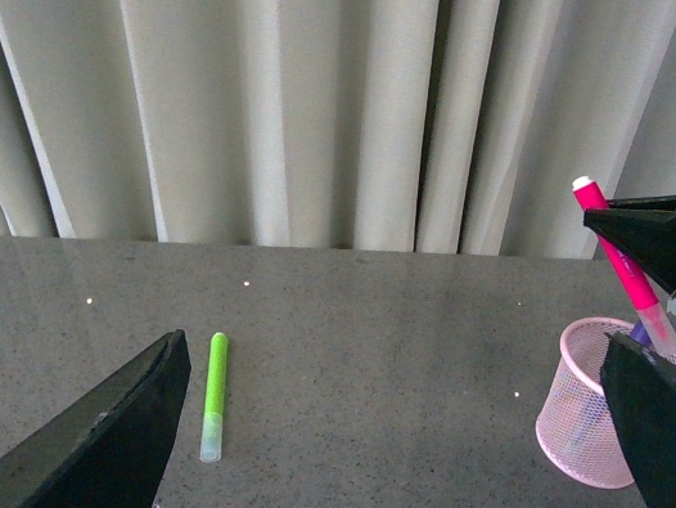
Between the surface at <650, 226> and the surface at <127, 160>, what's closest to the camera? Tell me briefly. The surface at <650, 226>, it seems.
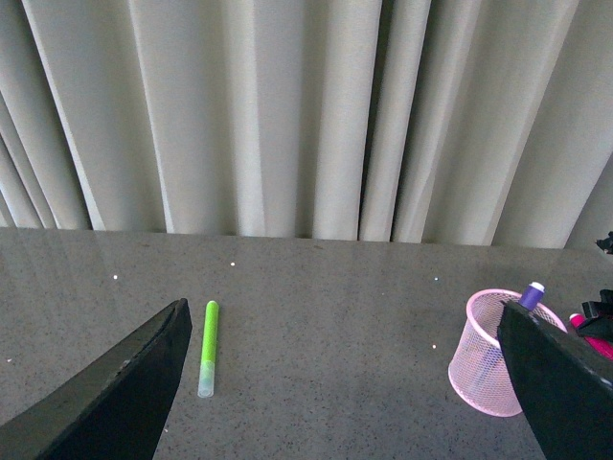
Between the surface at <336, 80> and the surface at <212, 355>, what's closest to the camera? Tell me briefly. The surface at <212, 355>, it seems.
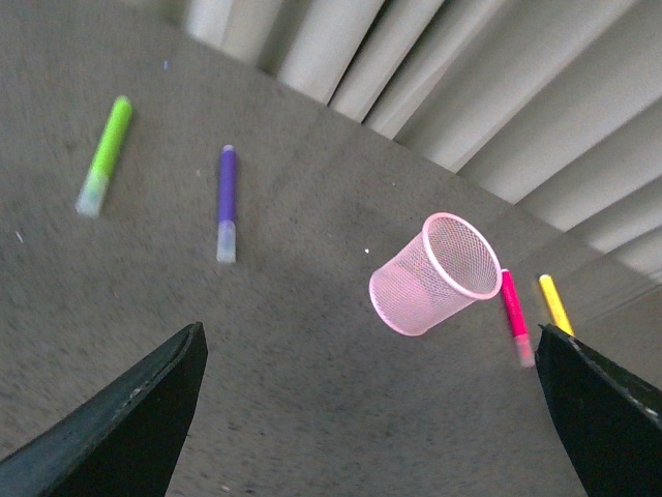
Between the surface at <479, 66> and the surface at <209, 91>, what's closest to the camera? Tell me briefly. The surface at <209, 91>, it seems.
